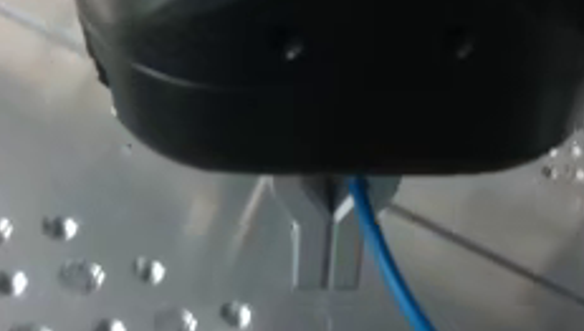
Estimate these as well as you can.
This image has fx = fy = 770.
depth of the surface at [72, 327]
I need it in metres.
0.135 m
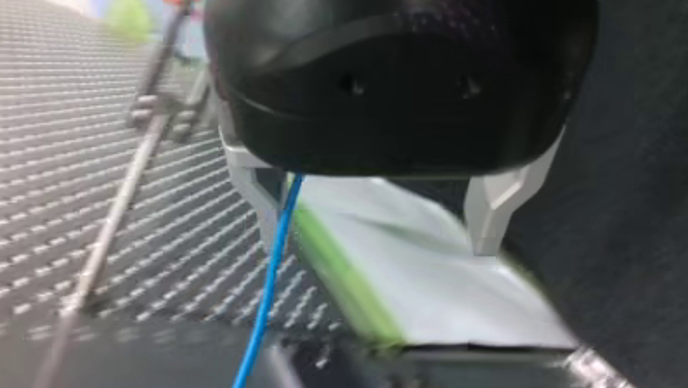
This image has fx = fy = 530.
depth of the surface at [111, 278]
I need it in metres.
0.306 m
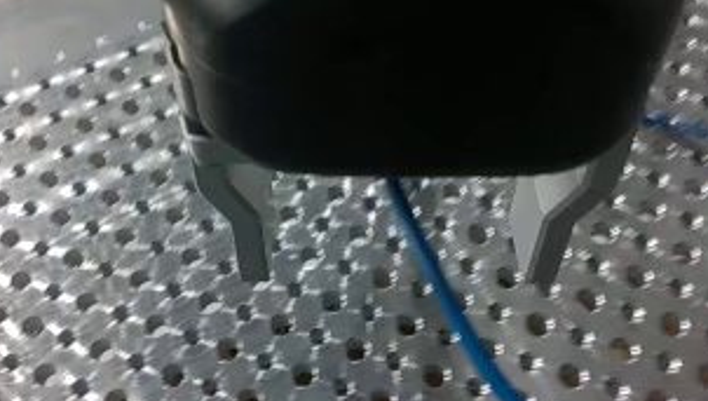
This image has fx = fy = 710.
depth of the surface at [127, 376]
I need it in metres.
0.244 m
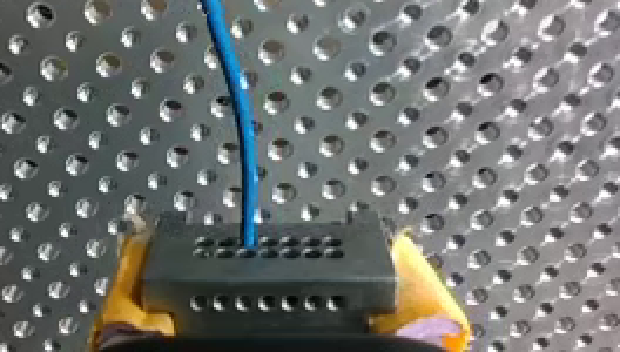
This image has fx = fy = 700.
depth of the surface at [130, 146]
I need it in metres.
0.270 m
